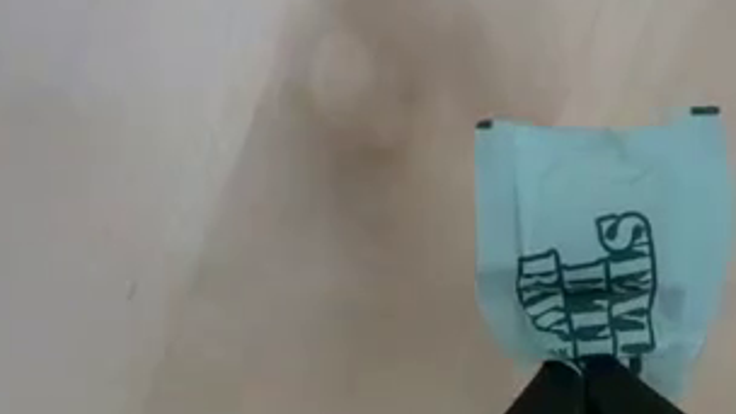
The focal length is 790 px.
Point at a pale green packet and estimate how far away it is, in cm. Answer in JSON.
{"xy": [606, 199], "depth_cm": 10.3}
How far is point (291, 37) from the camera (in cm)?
13.4
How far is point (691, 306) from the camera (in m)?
0.10
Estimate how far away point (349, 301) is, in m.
0.14
